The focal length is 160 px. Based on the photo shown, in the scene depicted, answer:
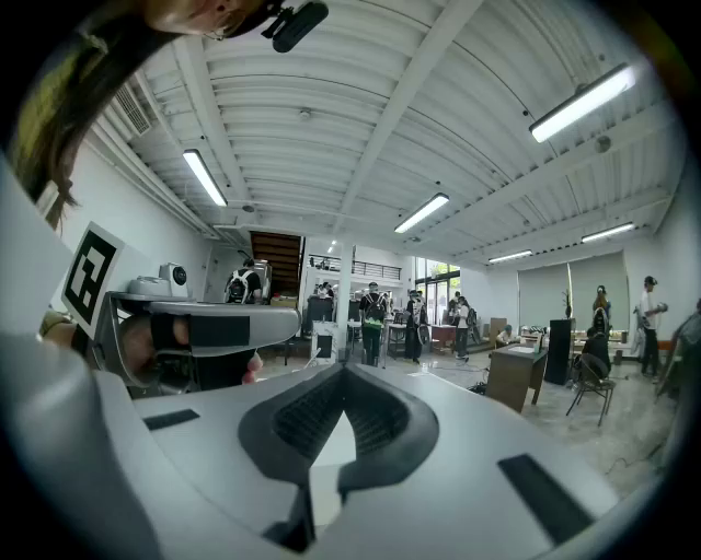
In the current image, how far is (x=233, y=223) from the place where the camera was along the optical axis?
3008mm

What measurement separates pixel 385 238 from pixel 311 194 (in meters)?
2.112

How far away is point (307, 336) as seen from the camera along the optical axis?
3.475 meters

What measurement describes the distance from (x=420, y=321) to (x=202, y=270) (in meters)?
5.258

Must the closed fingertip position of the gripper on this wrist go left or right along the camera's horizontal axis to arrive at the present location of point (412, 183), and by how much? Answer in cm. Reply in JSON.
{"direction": "right", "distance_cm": 89.5}

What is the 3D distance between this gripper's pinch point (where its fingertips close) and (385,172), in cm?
231.7

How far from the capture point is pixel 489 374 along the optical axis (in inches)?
51.06

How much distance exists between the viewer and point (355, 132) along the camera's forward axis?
4.321 ft

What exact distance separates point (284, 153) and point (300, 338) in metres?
3.243

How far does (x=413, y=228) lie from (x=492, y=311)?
4.132m

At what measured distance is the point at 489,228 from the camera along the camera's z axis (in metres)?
2.624

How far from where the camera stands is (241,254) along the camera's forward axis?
14.242 feet

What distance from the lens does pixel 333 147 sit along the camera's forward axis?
59.48 inches

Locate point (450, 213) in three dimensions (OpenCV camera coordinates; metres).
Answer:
(1.816, -1.232, 2.485)

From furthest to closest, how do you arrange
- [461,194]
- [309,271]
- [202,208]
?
[309,271] → [202,208] → [461,194]

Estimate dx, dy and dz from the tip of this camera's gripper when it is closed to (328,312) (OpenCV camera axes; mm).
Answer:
(-405, 569, 3502)

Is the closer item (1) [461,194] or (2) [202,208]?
(1) [461,194]

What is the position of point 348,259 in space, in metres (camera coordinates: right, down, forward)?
(0.046, -0.532, 3.565)

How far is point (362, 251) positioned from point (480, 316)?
466.4 centimetres

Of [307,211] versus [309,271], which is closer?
[307,211]

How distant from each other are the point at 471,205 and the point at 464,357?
328.1 cm

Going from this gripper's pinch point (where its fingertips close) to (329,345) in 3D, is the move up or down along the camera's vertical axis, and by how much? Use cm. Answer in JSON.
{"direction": "down", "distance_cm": 103.2}

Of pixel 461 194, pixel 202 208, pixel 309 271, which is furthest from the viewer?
pixel 309 271

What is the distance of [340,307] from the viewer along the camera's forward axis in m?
3.406

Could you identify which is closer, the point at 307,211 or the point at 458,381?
the point at 458,381

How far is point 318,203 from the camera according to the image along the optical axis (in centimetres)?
266.6

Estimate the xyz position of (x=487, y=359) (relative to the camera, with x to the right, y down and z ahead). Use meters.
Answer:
(3.412, 1.818, 3.074)
